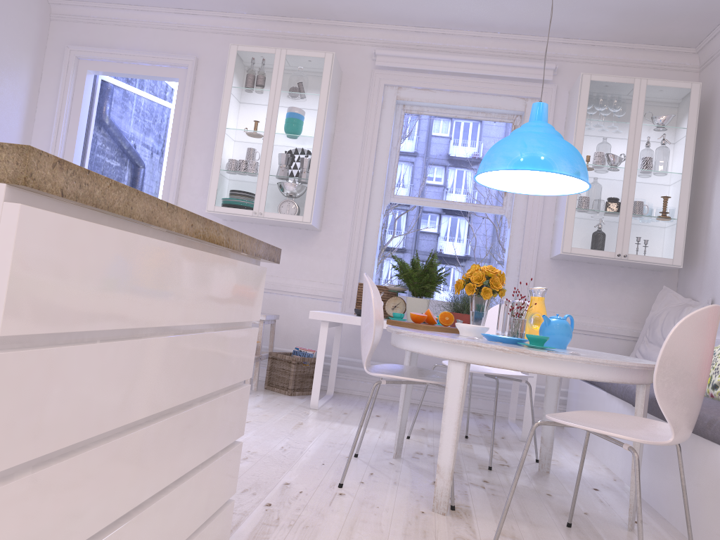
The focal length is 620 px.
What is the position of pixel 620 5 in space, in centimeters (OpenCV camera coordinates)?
(176, -179, 422)

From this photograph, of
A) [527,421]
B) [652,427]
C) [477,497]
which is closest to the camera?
[652,427]

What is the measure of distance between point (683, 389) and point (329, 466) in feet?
4.89

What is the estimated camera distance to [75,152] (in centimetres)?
535

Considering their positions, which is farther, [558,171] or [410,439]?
[410,439]

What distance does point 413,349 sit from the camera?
7.94ft

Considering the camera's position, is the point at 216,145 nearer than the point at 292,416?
No

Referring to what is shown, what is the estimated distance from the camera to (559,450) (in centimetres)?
368

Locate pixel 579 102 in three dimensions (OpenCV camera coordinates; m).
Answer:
(1.56, -1.20, 4.45)

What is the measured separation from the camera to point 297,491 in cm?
229

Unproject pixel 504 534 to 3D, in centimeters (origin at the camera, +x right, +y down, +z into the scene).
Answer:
(49, 90, 211)

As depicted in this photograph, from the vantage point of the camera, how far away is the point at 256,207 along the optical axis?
4659mm

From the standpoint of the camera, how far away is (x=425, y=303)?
4.28 m

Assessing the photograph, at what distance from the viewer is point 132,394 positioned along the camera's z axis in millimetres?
1005

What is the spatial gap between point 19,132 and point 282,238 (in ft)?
7.80

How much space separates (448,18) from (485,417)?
300 centimetres

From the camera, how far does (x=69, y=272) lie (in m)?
0.79

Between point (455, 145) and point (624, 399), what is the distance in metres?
2.59

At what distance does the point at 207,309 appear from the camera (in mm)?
1291

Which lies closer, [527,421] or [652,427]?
[652,427]

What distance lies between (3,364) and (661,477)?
268 centimetres

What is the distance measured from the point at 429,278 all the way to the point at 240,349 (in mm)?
2832

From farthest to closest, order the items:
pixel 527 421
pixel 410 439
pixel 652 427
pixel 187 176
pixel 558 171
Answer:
pixel 187 176 → pixel 527 421 → pixel 410 439 → pixel 558 171 → pixel 652 427
